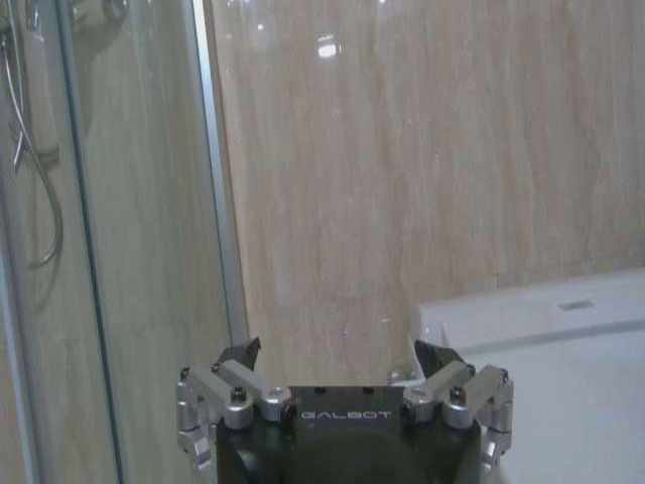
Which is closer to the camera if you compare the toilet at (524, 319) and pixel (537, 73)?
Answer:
The toilet at (524, 319).
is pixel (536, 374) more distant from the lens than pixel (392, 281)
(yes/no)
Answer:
No.
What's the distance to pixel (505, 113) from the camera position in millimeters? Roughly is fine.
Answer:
671 millimetres.
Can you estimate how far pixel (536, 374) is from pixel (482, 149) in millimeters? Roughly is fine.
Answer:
436 millimetres.
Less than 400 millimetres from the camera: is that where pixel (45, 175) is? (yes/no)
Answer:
No.
